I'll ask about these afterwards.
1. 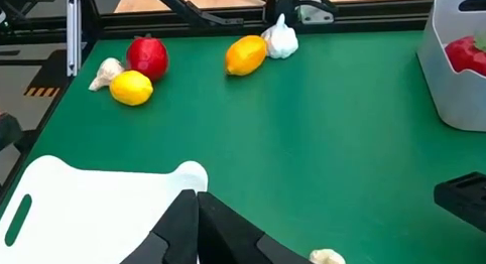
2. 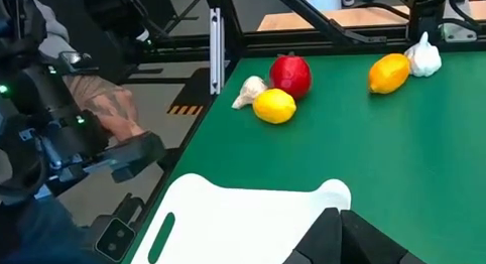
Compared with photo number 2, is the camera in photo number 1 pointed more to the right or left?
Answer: Right.
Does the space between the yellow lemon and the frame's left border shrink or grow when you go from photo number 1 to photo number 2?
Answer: Grow.
